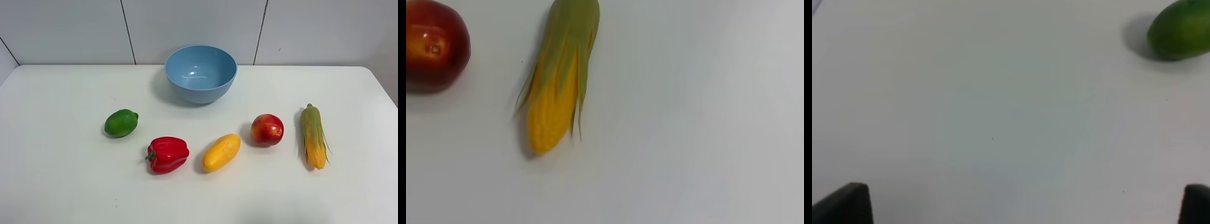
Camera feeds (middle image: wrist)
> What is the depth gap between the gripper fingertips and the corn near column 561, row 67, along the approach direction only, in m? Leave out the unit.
0.31
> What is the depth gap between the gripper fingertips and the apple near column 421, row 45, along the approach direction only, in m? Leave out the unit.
0.29
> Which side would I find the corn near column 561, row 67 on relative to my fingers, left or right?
left
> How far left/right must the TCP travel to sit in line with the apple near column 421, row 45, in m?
left by 0.14
